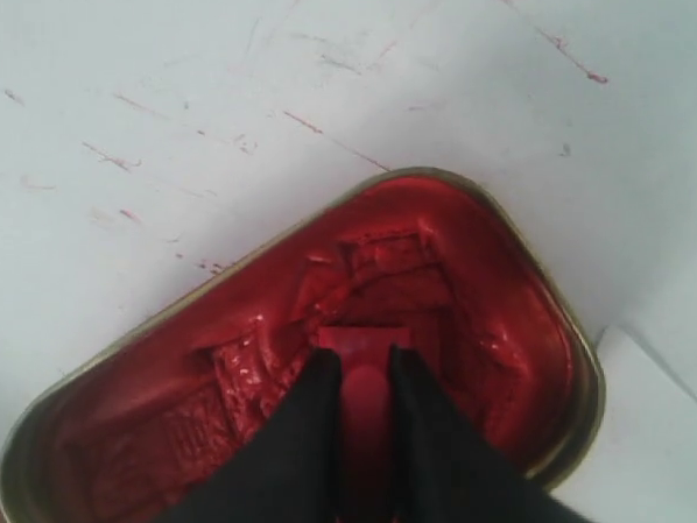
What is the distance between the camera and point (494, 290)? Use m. 0.137 metres
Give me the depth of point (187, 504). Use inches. 2.7 inches
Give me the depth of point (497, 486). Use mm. 71 millimetres
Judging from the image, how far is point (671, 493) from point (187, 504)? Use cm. 14.9 centimetres
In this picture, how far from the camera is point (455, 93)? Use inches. 6.1 inches
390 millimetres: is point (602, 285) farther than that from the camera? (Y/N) N
